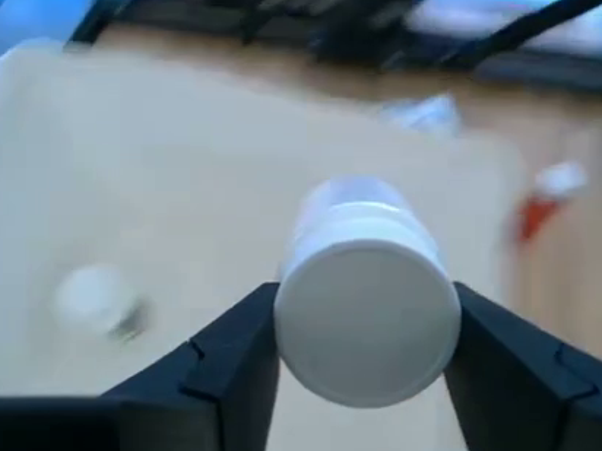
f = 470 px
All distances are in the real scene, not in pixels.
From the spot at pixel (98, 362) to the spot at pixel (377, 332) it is four hundred twenty-two millimetres.
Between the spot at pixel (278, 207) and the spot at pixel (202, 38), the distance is three hundred seventy millimetres.
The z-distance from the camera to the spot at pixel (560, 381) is sixty-three millimetres.
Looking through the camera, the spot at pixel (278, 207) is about four hundred eight millimetres away.
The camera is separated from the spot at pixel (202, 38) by six hundred fifty-nine millimetres.
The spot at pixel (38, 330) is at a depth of four hundred fifty millimetres.
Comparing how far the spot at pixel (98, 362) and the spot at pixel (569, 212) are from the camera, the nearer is the spot at pixel (98, 362).
